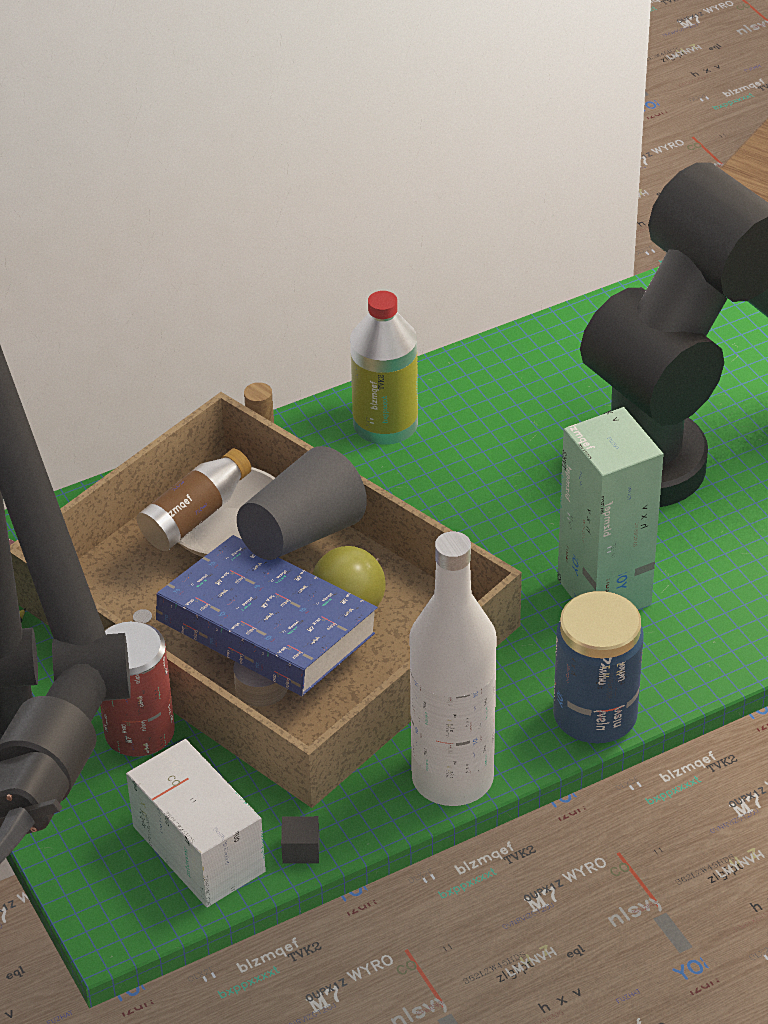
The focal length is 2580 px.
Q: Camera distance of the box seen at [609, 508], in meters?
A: 2.41
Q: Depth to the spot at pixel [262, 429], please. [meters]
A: 2.63
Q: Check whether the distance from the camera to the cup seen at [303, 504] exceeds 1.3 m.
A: yep
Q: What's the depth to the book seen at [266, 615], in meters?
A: 2.43
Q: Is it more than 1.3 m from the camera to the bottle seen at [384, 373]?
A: yep
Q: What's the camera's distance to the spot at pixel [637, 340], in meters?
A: 2.53
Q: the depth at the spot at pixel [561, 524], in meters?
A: 2.51
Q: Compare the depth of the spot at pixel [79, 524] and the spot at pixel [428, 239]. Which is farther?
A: spot at pixel [428, 239]
